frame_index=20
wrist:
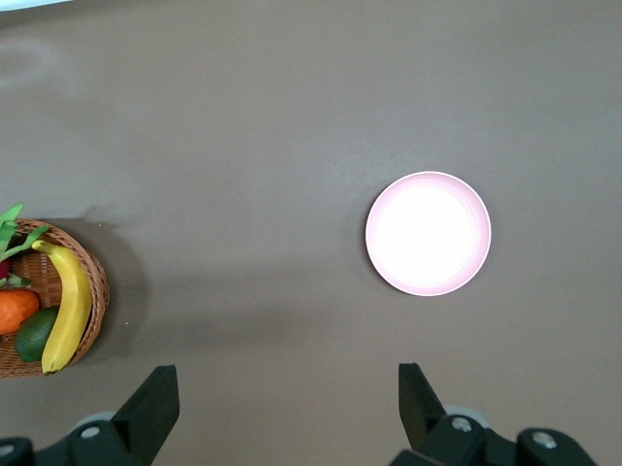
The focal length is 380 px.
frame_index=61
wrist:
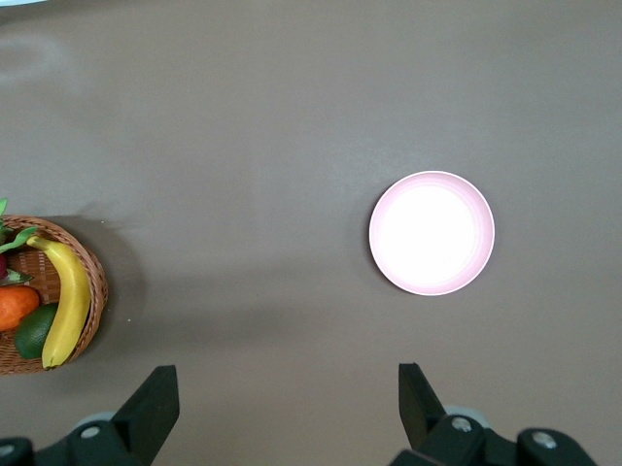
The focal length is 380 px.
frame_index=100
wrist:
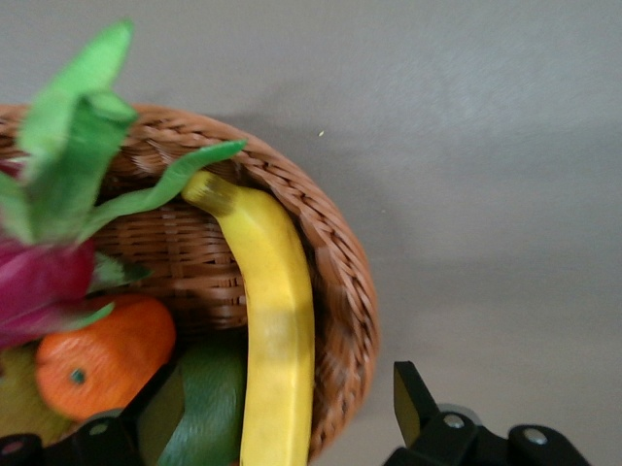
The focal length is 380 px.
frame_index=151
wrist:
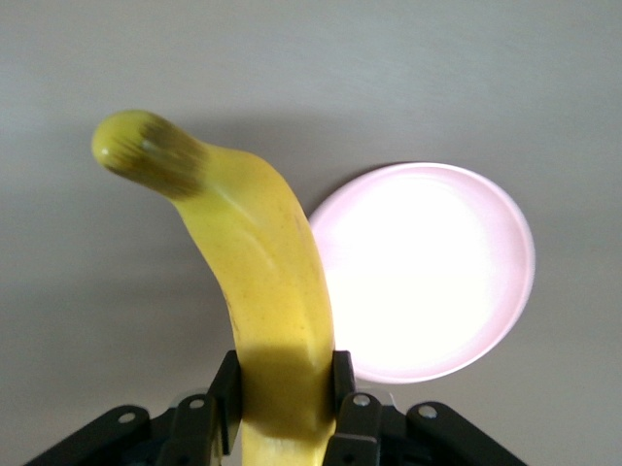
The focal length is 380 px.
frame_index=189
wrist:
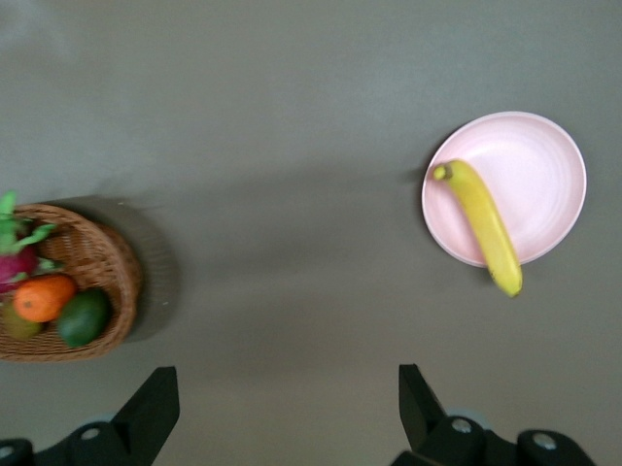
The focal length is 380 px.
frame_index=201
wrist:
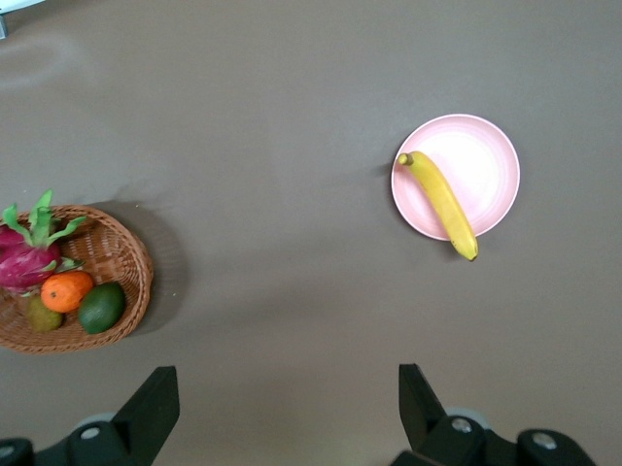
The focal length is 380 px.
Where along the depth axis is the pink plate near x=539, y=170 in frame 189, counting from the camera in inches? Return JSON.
{"value_in": 18.8}
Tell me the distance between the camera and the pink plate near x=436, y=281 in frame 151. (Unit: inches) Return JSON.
{"value_in": 13.1}
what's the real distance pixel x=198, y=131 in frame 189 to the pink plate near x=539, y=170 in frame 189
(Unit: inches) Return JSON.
{"value_in": 18.0}
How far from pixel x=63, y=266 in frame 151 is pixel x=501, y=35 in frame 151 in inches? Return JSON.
{"value_in": 15.9}
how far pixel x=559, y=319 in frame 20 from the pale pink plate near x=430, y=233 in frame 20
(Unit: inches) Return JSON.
{"value_in": 10.2}
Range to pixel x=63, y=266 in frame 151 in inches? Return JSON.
{"value_in": 12.8}
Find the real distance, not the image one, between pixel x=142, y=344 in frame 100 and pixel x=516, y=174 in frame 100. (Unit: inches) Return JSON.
{"value_in": 10.3}
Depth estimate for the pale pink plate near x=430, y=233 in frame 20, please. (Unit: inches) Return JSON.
{"value_in": 24.0}
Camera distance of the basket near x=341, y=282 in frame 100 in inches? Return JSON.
{"value_in": 8.1}
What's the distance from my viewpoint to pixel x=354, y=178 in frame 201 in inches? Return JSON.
{"value_in": 24.6}
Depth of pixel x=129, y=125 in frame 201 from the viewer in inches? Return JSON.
{"value_in": 25.4}
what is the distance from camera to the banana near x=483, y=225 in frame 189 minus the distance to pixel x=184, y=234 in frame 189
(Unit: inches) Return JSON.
{"value_in": -4.1}
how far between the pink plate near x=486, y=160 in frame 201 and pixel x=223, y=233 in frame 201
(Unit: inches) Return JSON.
{"value_in": 17.8}
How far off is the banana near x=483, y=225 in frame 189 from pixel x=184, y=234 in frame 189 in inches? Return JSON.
{"value_in": 16.5}
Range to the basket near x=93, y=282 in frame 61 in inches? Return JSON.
{"value_in": 22.1}
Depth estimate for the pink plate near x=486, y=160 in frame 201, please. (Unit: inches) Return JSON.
{"value_in": 23.5}
